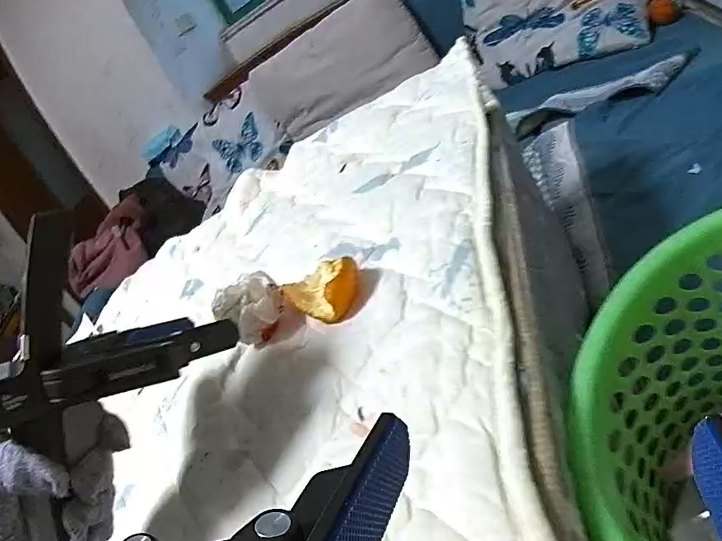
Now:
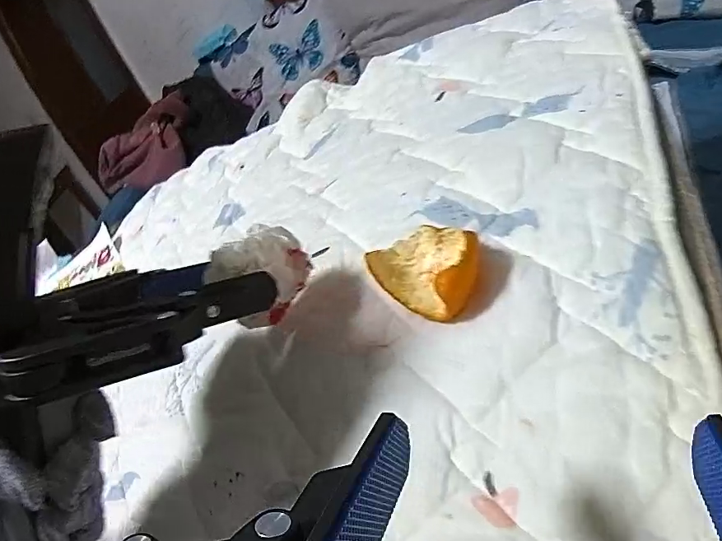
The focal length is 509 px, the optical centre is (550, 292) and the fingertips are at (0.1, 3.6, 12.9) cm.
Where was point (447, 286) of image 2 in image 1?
[332, 294]
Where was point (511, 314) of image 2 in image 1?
[376, 306]
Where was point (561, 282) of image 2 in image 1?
[410, 281]
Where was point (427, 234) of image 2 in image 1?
[325, 267]
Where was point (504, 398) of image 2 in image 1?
[370, 358]
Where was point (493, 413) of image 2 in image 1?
[364, 370]
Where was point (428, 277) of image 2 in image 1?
[322, 292]
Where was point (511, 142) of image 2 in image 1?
[388, 193]
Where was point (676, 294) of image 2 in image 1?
[479, 270]
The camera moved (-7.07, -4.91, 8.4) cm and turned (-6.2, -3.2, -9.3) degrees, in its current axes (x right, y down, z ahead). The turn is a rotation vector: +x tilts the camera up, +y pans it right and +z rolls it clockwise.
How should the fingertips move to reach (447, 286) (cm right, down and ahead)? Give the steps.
Same point in image 1: (332, 294)
Lens distortion: small
Without the rotation = (332, 294) rotated by (6.2, 3.2, 9.3) degrees = (370, 207)
Parallax in y = 207 − 286 = -79 px
Pixels from centre = 207 − 292 = -85 px
Depth = (focal length × move down − pixels from centre × move ahead) / parallax = (509 × (-4.91) − (-85) × 8.4) / (-79) = (-2499.19 − (-714)) / (-79) = -1785.19 / (-79) = 22.6 cm
Right of the camera = (x − centre x) × depth / focal length = (447 − 550) × 22.6 / 509 = -4.6 cm
Down from the camera = (y − centre y) × depth / focal length = (286 − 292) × 22.6 / 509 = -0.3 cm
From the fingertips = (right, down, depth) − fingertips = (-4.6, -0.3, 22.6) − (0.1, 3.6, 12.9) = (-4.7, -3.9, 9.7) cm
Would closing now pinch that exact spot? no
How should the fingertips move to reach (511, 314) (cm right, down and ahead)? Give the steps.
Same point in image 1: (376, 306)
Lens distortion: too large to triangulate
Depth by eye ≈ 22.3 cm
Right of the camera = (x − centre x) × depth / focal length = (511 − 550) × 22.3 / 509 = -1.7 cm
Down from the camera = (y − centre y) × depth / focal length = (314 − 292) × 22.3 / 509 = 1.0 cm
From the fingertips = (right, down, depth) − fingertips = (-1.7, 1.0, 22.3) − (0.1, 3.6, 12.9) = (-1.8, -2.6, 9.4) cm
Would closing now pinch that exact spot? no
